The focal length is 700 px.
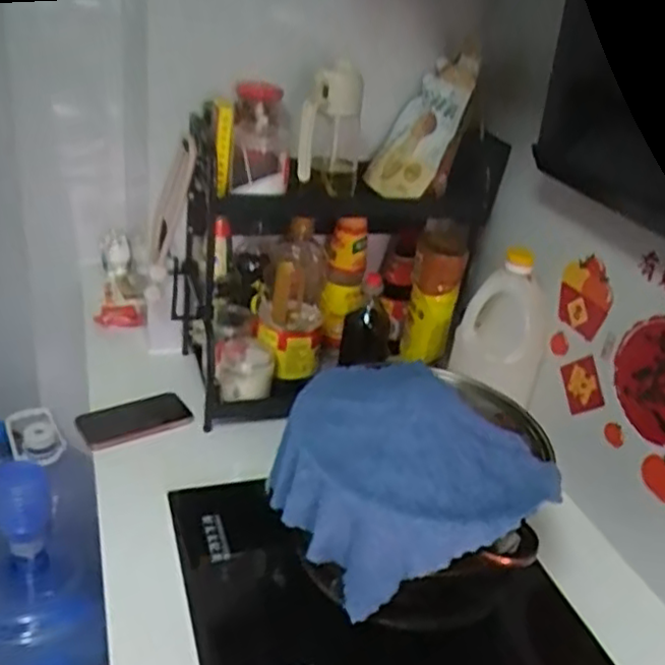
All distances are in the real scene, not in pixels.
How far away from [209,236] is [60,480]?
2.718ft

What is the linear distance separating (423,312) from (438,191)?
18.3 centimetres

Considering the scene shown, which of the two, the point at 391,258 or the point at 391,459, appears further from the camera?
the point at 391,258

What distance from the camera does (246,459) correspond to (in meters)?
1.02

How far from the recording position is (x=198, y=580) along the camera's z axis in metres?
1.23

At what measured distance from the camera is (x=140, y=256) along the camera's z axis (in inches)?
54.85

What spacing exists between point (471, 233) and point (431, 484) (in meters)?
0.54

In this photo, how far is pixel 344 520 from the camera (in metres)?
0.63

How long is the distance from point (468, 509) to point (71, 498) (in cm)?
118.6

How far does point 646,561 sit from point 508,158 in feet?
1.87

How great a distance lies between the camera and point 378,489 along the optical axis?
605 millimetres

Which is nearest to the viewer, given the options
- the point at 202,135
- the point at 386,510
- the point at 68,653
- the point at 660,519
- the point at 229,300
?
the point at 386,510

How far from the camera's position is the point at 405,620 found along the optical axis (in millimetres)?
693

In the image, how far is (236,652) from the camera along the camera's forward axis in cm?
121.7

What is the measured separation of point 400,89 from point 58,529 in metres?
1.14

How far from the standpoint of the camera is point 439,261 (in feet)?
3.27

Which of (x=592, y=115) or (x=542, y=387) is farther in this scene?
(x=542, y=387)

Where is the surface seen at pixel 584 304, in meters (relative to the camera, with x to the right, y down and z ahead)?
(0.329, -0.037, 0.914)

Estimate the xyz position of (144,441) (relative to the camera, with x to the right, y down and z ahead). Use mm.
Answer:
(-262, 152, 975)

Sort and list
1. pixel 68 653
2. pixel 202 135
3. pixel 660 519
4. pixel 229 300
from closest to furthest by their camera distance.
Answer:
1. pixel 660 519
2. pixel 202 135
3. pixel 229 300
4. pixel 68 653

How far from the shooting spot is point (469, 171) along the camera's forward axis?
1023 mm

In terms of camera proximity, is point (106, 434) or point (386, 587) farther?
point (106, 434)

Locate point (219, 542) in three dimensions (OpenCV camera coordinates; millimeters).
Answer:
(-130, 242, 805)
